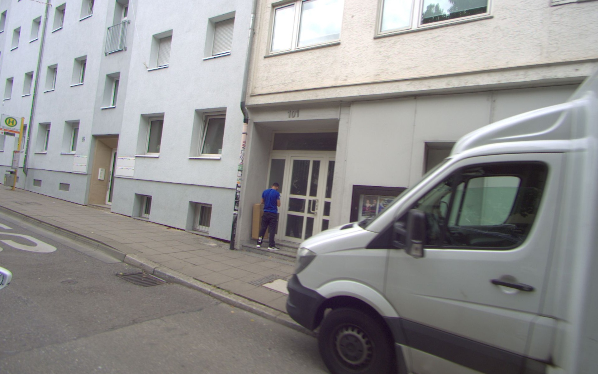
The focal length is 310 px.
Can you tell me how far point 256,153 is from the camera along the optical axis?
789 centimetres

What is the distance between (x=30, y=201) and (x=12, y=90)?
10.1 m

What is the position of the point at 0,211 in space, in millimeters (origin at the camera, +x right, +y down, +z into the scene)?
(-9185, 462, 9406)

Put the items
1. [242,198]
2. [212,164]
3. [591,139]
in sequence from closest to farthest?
[591,139]
[242,198]
[212,164]

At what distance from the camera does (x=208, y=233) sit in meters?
8.98

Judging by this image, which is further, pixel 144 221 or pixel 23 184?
pixel 23 184

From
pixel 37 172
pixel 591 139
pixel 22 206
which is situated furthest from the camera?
pixel 37 172

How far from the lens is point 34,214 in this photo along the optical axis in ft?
29.5

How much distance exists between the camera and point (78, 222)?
333 inches

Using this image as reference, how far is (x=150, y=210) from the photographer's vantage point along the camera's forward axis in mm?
9968

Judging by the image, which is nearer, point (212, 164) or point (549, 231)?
point (549, 231)

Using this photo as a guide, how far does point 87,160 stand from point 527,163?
14.4 meters

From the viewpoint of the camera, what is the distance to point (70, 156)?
1309 cm

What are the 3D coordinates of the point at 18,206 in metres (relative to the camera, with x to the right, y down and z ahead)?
(-9.17, 0.35, 10.01)

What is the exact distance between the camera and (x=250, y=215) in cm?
793

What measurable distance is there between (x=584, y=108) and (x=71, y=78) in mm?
17400

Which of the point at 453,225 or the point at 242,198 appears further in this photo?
the point at 242,198

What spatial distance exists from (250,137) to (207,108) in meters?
2.22

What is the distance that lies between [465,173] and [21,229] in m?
9.75

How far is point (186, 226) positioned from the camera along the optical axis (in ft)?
30.0

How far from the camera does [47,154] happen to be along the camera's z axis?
14.4 meters

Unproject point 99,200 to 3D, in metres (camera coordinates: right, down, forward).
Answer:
(-8.16, 0.20, 12.49)

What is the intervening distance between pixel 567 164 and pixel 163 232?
337 inches
